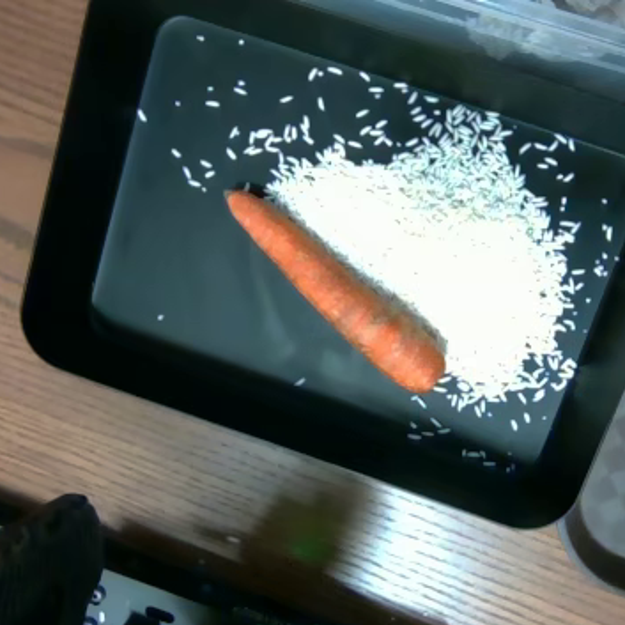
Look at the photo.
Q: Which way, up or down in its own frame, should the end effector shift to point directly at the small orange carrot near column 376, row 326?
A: down
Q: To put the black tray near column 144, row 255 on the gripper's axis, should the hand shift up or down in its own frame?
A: down
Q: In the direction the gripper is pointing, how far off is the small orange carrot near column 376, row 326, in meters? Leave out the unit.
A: 0.169
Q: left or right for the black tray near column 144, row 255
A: left
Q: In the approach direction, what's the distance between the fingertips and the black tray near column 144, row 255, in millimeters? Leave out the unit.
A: 211
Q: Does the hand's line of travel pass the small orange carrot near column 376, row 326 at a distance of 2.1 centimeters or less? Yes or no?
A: no
